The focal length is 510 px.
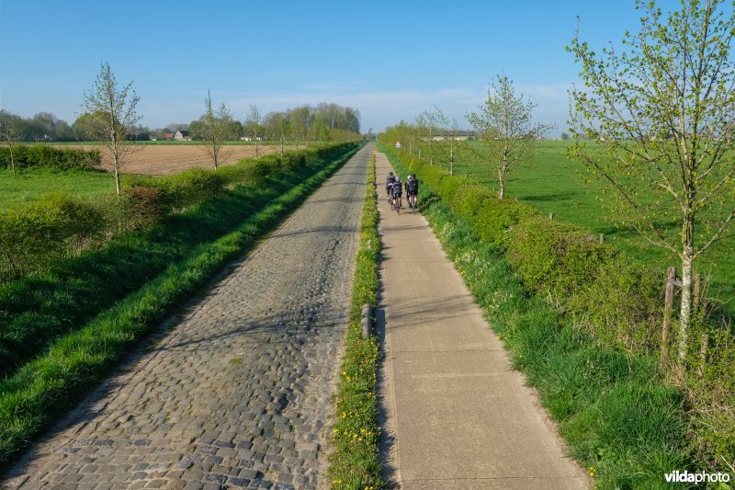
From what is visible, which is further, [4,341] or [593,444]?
[4,341]

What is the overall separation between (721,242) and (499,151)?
7848 mm

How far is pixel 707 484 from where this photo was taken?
13.2ft

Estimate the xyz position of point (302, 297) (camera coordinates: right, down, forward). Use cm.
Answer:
(-128, 103, 999)

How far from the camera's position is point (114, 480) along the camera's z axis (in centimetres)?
448

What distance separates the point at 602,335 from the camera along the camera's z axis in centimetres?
641

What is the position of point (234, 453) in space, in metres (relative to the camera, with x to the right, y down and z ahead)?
(-1.29, 2.02, 4.92)

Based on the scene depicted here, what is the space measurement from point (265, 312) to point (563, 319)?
16.4 feet

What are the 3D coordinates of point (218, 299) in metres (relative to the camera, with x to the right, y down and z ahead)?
(-2.95, 1.07, 10.03)

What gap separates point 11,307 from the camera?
7906mm

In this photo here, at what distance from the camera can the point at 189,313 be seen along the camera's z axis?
9203 mm

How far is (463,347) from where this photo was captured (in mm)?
7465

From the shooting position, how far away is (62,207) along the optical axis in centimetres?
1074

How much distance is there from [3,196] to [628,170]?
28.3 m

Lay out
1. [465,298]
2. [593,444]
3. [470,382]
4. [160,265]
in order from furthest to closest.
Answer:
[160,265], [465,298], [470,382], [593,444]

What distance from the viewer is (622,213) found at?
232 inches

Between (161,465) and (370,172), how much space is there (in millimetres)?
40221

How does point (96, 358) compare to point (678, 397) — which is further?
point (96, 358)

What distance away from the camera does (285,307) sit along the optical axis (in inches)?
368

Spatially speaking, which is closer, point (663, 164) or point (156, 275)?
point (663, 164)

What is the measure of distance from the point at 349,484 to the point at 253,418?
1.65 m

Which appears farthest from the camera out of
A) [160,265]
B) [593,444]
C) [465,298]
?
[160,265]

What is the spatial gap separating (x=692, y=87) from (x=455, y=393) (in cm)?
410
